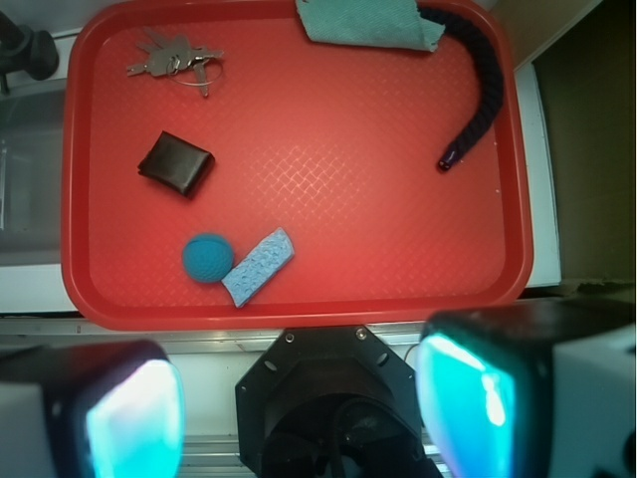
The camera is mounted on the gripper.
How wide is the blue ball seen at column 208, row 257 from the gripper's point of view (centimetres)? 4.1
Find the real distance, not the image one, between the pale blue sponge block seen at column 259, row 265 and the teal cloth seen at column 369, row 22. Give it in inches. 9.1
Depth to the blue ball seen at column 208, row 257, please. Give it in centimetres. 26.2
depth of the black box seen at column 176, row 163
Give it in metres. 0.258
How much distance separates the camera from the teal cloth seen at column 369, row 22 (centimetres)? 27.7
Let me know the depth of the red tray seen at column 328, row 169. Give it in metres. 0.286
